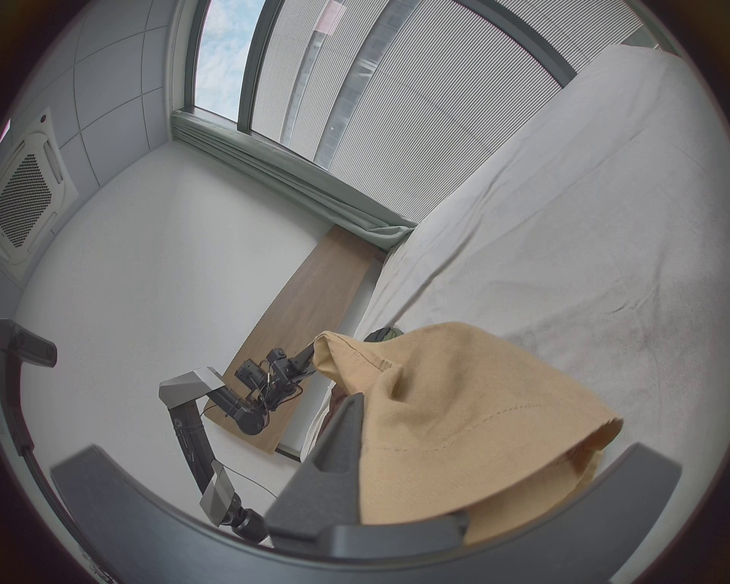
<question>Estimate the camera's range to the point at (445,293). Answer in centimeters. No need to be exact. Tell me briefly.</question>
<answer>The depth is 53 centimetres.</answer>
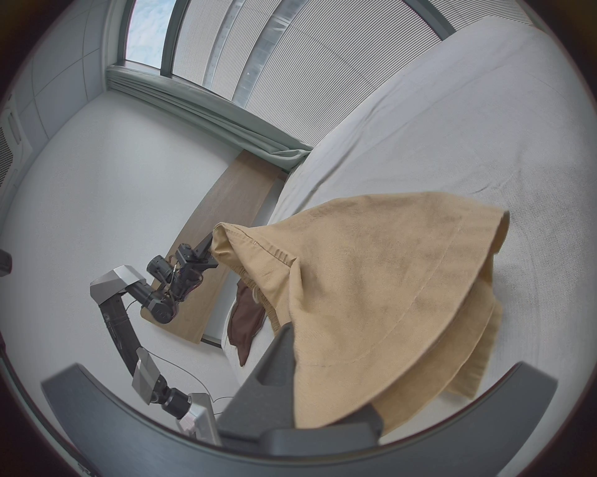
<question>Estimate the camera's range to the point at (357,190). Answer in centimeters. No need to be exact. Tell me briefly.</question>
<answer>The depth is 38 centimetres.</answer>
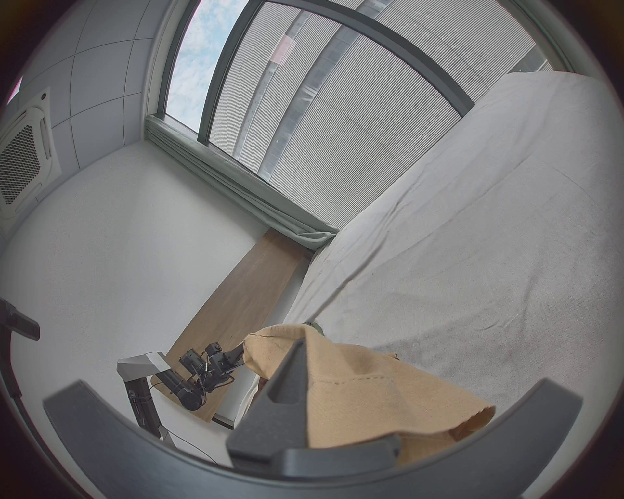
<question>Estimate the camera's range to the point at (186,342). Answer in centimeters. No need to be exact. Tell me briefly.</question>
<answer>The depth is 75 centimetres.</answer>
